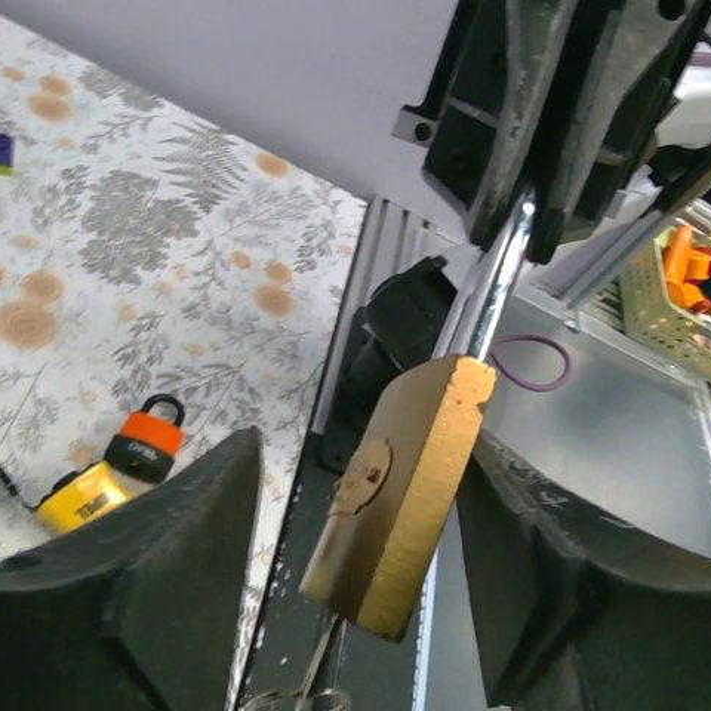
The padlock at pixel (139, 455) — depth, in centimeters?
43.8 cm

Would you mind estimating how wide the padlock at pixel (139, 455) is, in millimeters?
42 mm

